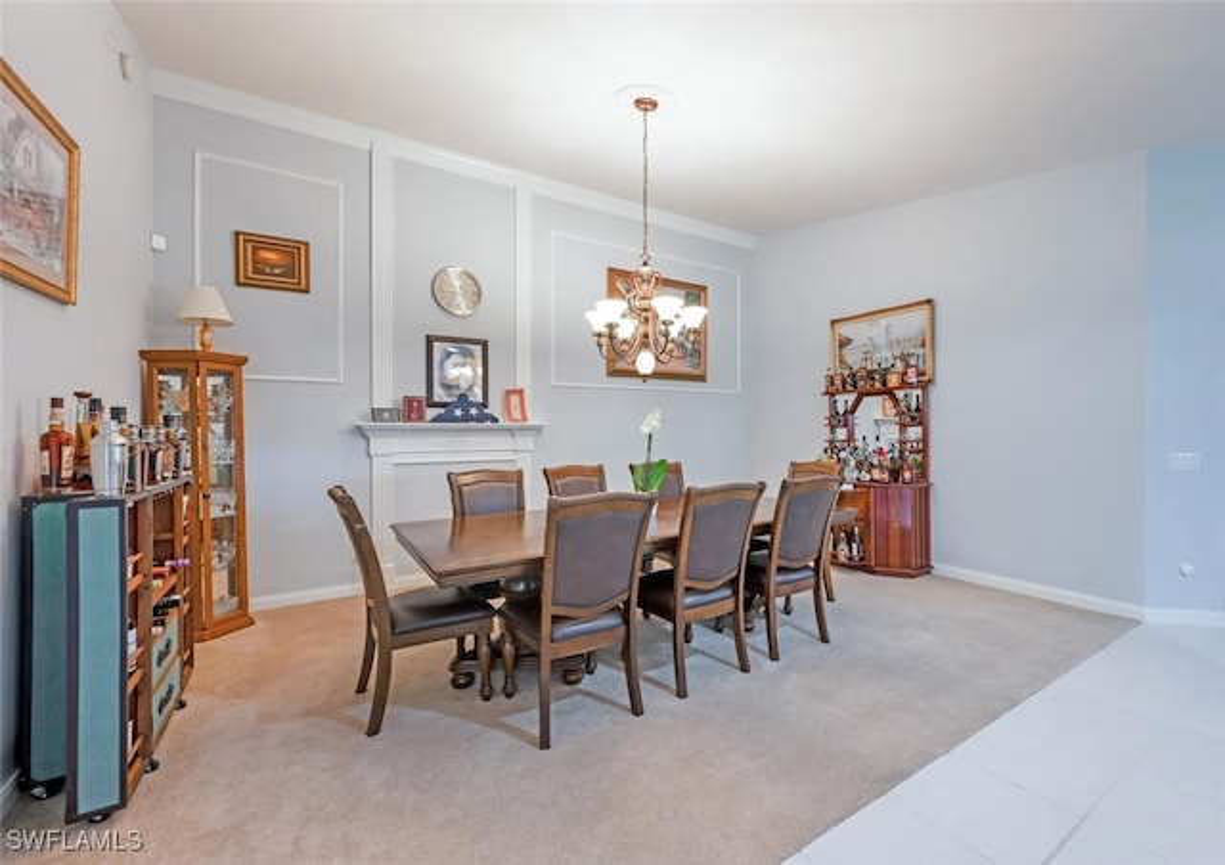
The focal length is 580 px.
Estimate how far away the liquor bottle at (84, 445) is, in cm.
210.2
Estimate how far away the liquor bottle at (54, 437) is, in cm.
197.6
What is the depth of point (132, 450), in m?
2.131
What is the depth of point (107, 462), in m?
1.911
